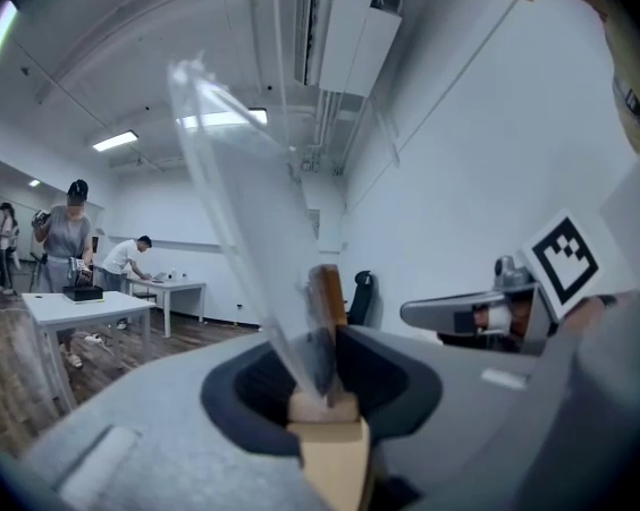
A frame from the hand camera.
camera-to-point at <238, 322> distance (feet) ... 9
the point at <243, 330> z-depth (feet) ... 8
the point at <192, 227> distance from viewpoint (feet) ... 8
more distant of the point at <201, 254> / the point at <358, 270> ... point at <201, 254>
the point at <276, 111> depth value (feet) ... 6
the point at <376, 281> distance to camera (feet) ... 5
